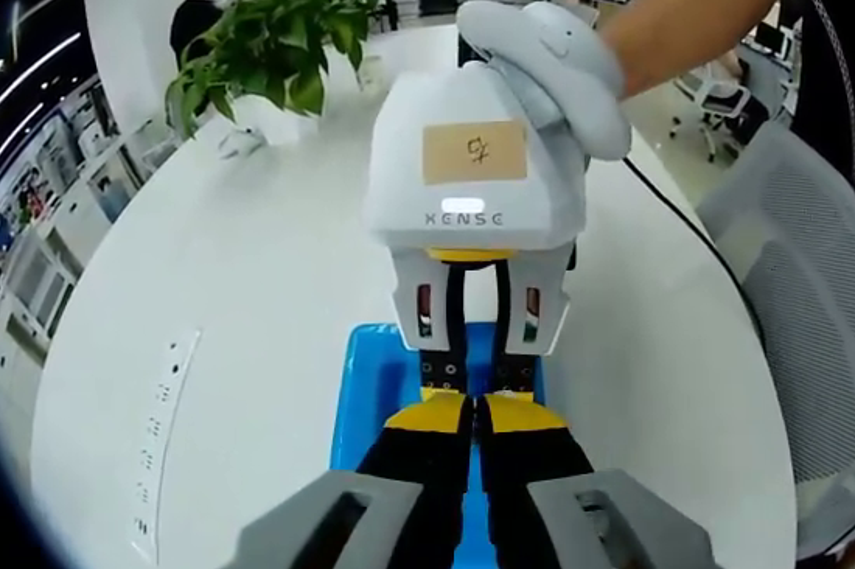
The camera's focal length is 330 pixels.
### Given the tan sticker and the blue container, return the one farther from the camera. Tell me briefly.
The blue container is further away.

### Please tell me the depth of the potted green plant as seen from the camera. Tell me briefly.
Roughly 33.1 cm.

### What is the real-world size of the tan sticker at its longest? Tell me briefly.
2.6 cm end to end.

